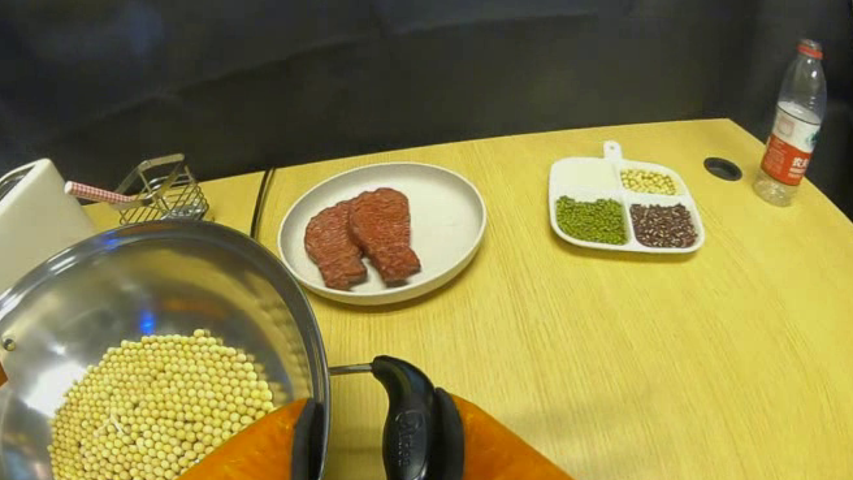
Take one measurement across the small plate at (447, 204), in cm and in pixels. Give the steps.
Real size ≈ 20.7 cm
Edges: (278, 234), (481, 234)
Size in the image = 481 - 278 = 203 px
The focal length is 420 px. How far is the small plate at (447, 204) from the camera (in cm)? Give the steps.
Depth = focal length · real size / size in the image = 420 · 20.7 / 203 = 42.8 cm
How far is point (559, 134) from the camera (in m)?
0.555
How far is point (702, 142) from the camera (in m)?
0.468
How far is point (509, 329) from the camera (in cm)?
31.6
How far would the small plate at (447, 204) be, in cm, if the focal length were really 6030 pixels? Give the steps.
Depth = focal length · real size / size in the image = 6030 · 20.7 / 203 = 614.9 cm
